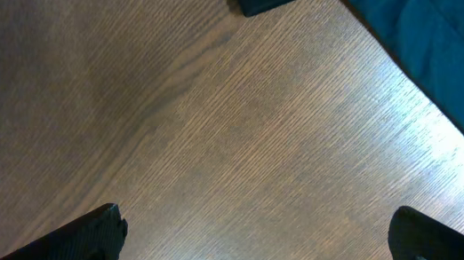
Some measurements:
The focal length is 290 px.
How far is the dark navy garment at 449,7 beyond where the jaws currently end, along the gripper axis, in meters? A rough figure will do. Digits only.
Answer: 0.16
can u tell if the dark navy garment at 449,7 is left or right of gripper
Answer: right
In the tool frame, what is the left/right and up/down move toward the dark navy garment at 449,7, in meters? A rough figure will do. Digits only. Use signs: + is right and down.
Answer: [0.14, -0.06]
